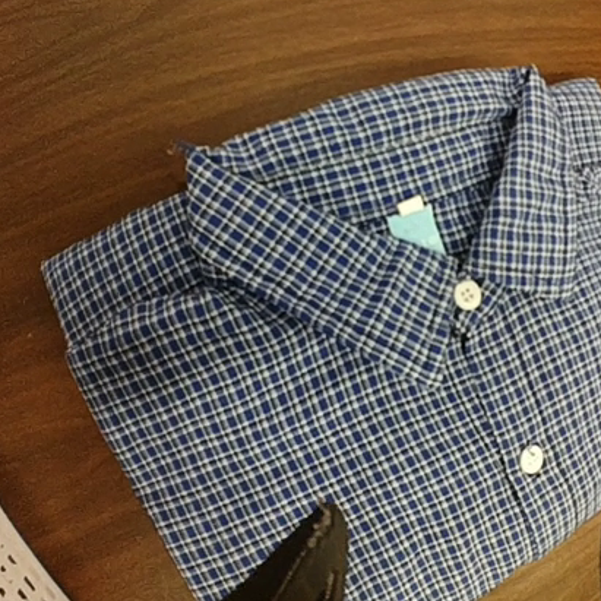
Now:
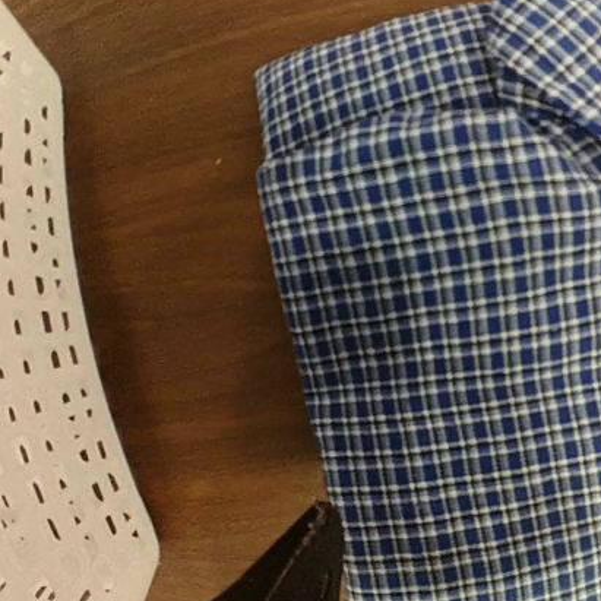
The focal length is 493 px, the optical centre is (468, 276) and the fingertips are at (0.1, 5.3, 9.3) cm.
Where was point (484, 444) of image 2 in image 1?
[261, 515]
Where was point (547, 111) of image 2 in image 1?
[232, 282]
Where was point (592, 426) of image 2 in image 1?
[322, 489]
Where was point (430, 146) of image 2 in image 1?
[165, 326]
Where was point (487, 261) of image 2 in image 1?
[216, 384]
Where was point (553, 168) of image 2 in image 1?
[239, 324]
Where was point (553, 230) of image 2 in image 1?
[250, 358]
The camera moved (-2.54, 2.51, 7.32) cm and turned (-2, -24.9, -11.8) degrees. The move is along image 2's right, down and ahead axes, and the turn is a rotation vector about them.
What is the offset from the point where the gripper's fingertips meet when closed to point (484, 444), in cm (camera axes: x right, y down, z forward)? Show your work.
In image 1: (261, 515)
Lens distortion: too large to triangulate
Estimated depth: about 11.6 cm
Right of the camera = (x - centre x) * depth / focal length = (484 - 468) * 11.6 / 493 = 0.4 cm
Down from the camera = (y - centre y) * depth / focal length = (444 - 276) * 11.6 / 493 = 4.0 cm
From the fingertips = (right, down, depth) - fingertips = (0.4, 4.0, 11.6) - (0.1, 5.3, 9.3) = (0.3, -1.3, 2.3) cm
Would closing now pinch that exact spot? no
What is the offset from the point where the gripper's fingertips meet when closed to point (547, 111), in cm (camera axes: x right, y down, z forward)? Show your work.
In image 1: (232, 282)
Lens distortion: noticeable, but triangulation still works here
Without the rotation = (232, 282) rotated by (2, 24.9, 11.8) degrees = (466, 242)
Parallax in y = 242 - 111 = 131 px
Pixels from centre = 242 - 276 = -34 px
Depth = (focal length * move down - pixels from centre * move ahead) / parallax = (493 * 2.51 - (-34) * 7.32) / 131 = (1237.43 - (-248.88)) / 131 = 1486.31 / 131 = 11.3 cm
Right of the camera: about 1.9 cm
Down from the camera: about -4.0 cm
From the fingertips = (right, down, depth) - fingertips = (1.9, -4.0, 11.3) - (0.1, 5.3, 9.3) = (1.8, -9.3, 2.0) cm
Would closing now pinch that exact spot? no
